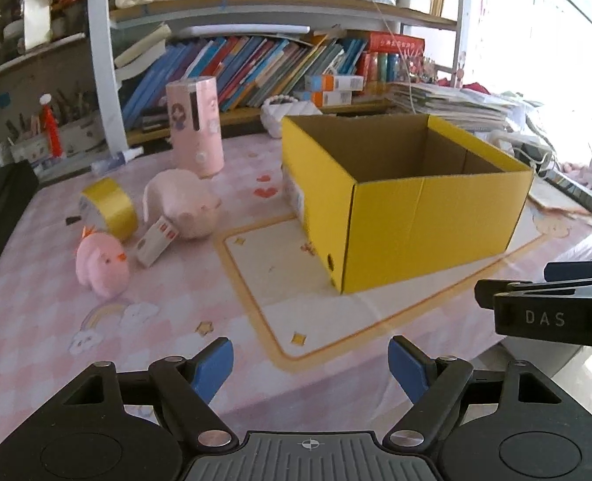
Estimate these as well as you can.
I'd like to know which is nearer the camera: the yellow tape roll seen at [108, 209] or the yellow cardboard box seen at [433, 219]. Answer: The yellow cardboard box
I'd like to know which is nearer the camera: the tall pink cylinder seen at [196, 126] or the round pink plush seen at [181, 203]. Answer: The round pink plush
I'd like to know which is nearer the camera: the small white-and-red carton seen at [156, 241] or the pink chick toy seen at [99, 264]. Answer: The pink chick toy
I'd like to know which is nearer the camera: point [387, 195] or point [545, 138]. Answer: Point [387, 195]
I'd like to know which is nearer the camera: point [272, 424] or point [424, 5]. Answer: Point [272, 424]
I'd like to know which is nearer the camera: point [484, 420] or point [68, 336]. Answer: Point [484, 420]
